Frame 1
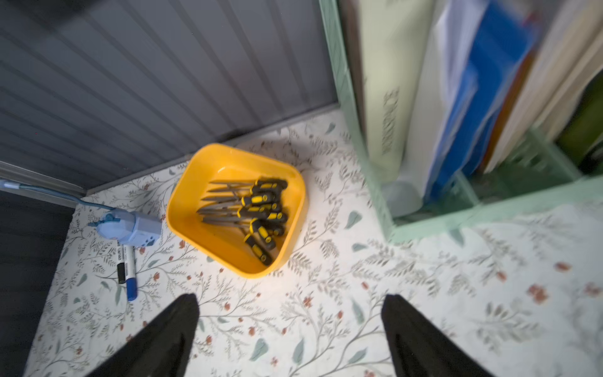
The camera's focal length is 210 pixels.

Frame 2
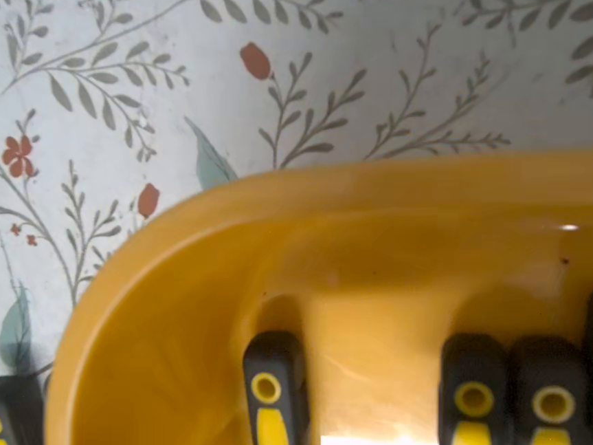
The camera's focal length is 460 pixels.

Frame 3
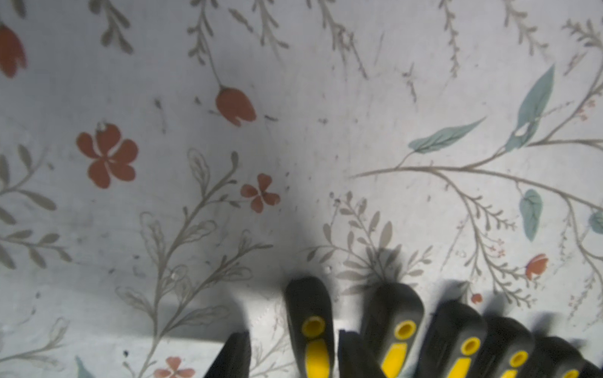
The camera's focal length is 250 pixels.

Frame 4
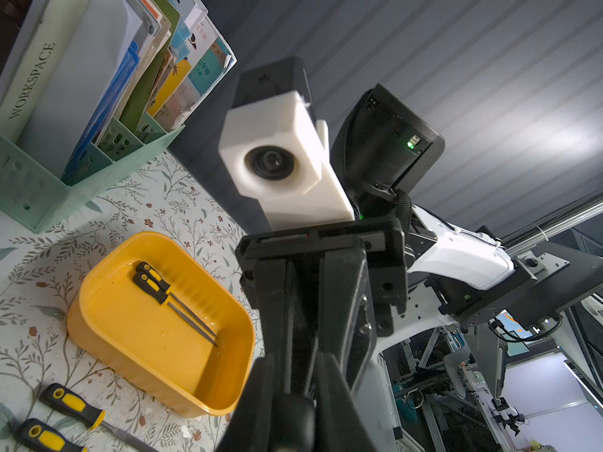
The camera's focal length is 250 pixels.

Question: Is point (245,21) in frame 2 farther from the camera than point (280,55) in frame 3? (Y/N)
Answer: Y.

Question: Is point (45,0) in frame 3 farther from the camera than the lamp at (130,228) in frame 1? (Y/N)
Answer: N.

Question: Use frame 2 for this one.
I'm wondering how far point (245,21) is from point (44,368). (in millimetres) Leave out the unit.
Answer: 132

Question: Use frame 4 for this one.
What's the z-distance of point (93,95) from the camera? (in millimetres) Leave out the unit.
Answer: 250

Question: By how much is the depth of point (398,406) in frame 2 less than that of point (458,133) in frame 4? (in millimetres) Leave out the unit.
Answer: 467

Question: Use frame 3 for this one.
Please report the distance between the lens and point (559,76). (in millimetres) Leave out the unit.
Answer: 93

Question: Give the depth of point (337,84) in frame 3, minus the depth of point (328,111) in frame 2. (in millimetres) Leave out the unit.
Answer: -46

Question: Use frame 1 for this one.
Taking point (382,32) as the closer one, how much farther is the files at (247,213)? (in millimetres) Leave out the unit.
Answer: 235

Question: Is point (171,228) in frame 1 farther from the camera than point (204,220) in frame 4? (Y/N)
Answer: N.

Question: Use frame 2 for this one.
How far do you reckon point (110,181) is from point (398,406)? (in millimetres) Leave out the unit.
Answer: 107

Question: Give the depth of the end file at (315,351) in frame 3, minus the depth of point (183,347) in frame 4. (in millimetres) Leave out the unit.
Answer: -285

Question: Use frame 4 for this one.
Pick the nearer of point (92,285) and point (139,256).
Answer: point (92,285)

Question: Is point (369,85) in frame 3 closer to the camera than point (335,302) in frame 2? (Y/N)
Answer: Y.

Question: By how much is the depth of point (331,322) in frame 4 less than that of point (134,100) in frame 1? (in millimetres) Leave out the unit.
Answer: 283

